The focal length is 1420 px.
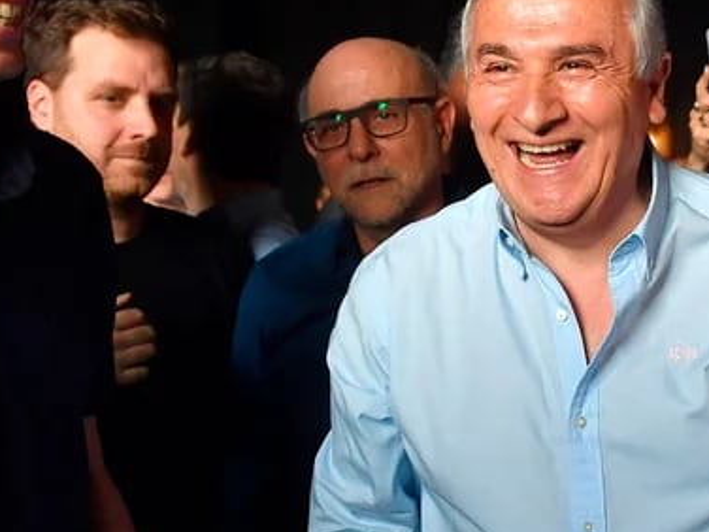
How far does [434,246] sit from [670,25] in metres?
5.04

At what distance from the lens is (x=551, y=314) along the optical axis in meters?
1.81

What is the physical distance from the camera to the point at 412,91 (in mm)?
2723

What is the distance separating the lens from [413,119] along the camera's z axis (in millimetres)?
2704

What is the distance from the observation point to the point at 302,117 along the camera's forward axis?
9.44ft

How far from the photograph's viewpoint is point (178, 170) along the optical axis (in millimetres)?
3685

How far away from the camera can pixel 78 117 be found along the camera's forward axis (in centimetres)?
250

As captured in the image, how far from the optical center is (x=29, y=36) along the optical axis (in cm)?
259

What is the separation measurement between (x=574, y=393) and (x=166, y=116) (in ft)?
3.61

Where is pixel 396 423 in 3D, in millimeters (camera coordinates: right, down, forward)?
(56, 203, 1843)

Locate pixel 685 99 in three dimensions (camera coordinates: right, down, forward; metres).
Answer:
(1.56, -0.79, 6.53)

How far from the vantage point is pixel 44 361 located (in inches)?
56.8

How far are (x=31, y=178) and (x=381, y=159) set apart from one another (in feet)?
4.12

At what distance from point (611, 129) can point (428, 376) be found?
1.30ft

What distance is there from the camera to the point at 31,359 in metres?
1.43

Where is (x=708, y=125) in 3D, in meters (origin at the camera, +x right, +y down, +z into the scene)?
(0.71, -0.28, 2.77)

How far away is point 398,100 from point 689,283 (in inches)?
41.2

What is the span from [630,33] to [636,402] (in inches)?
19.2
